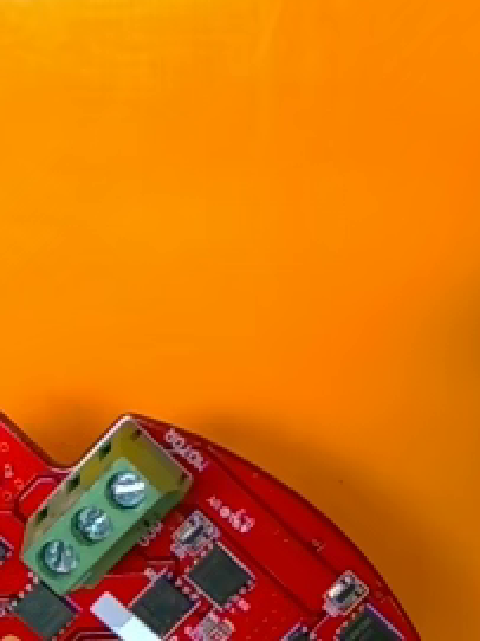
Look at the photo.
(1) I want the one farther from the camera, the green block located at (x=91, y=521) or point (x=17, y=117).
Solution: point (x=17, y=117)
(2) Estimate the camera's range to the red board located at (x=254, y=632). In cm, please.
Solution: 10.4 centimeters
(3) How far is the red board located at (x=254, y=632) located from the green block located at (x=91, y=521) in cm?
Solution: 2.3 centimeters
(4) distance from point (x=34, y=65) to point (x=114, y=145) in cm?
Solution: 1.3 centimeters
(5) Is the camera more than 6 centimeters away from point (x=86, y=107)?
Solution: yes
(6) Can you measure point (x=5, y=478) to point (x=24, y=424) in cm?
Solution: 2.4 centimeters
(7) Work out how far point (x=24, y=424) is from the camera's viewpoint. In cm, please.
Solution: 12.8 centimeters
